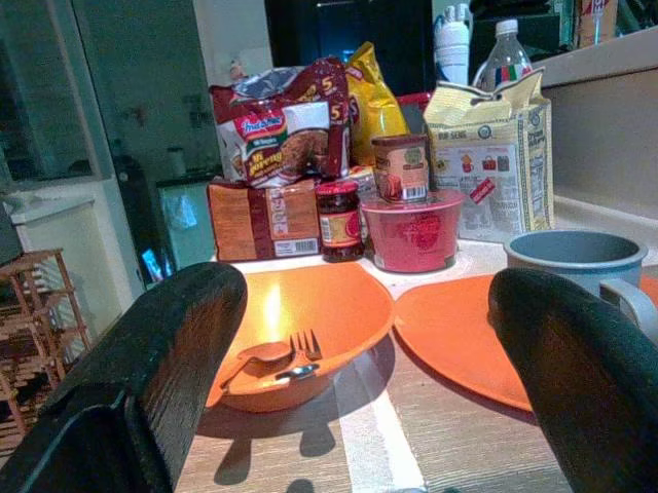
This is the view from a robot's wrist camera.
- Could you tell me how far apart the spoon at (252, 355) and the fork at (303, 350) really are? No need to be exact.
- About 4 centimetres
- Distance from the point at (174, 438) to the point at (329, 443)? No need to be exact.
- About 20 centimetres
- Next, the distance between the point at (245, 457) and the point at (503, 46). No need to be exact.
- About 60 centimetres
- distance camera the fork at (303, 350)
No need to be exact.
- About 34 centimetres
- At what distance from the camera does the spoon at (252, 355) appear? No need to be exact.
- About 32 centimetres
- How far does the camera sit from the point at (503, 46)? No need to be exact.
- About 58 centimetres
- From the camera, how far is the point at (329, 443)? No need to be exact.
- About 25 centimetres
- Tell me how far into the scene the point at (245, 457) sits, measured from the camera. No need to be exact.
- About 25 centimetres
